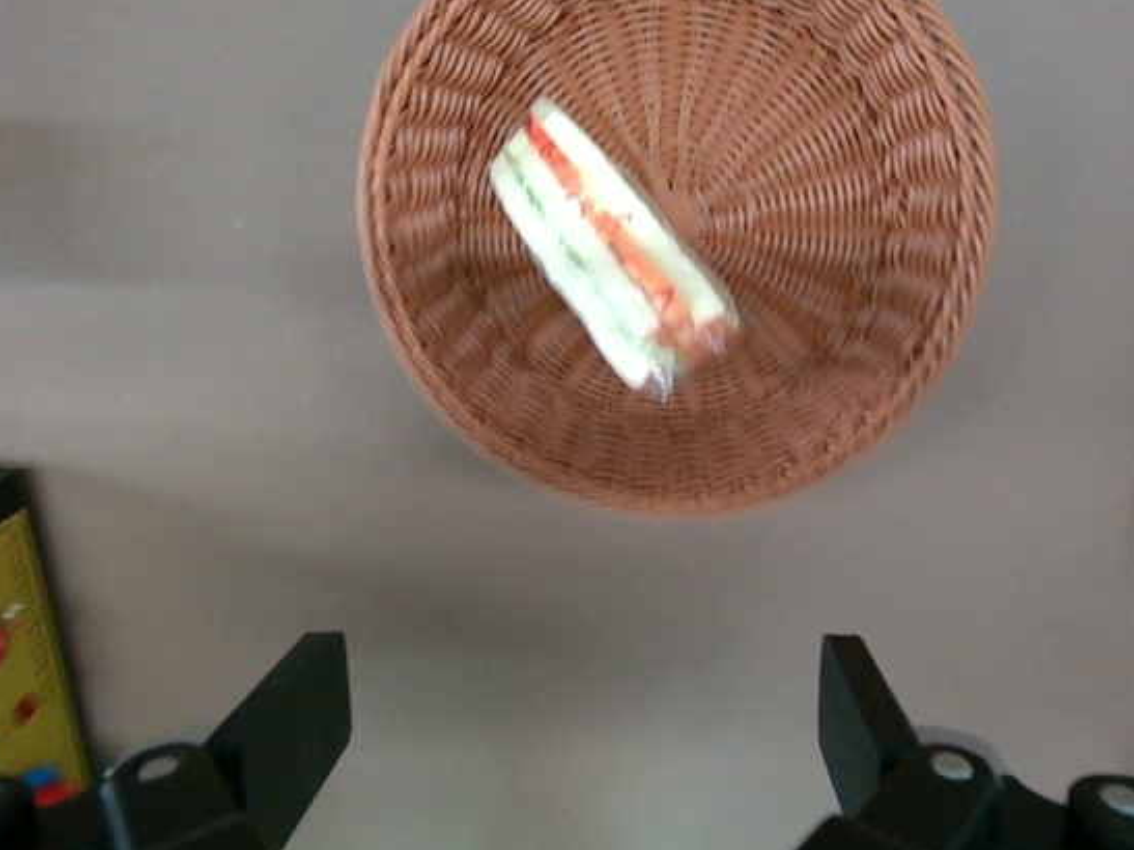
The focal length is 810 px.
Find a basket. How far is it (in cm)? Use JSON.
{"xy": [892, 67], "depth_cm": 36.3}
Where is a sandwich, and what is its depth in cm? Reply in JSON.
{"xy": [610, 251], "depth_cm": 32.9}
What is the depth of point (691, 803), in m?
0.549
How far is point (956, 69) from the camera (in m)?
0.344
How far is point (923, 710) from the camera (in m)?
0.521
